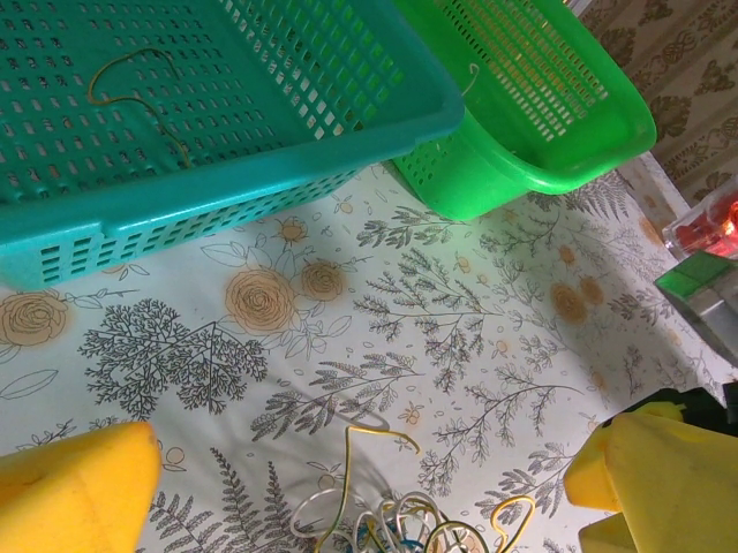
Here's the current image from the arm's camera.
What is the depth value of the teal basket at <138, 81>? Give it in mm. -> 285 mm
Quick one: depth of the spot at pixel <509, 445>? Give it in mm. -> 284 mm
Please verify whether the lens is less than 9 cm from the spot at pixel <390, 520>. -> no
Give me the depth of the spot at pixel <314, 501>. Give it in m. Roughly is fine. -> 0.22 m
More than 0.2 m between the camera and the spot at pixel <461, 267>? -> yes
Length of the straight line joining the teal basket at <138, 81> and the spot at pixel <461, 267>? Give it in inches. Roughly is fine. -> 10 in
